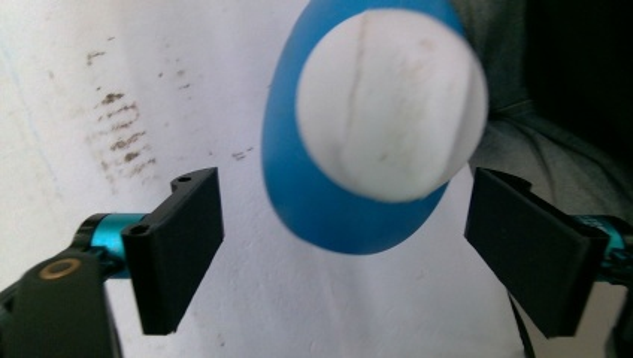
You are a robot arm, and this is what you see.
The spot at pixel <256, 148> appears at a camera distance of 9.4 inches.
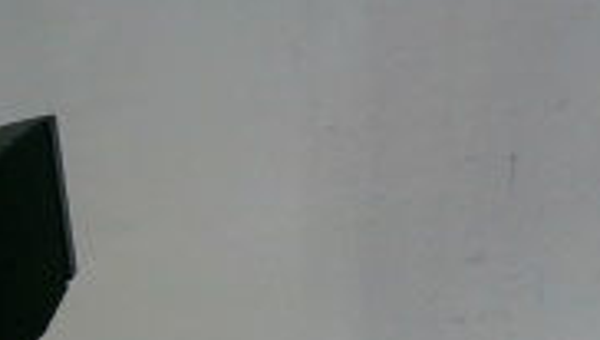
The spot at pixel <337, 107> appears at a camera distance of 10.4 inches.
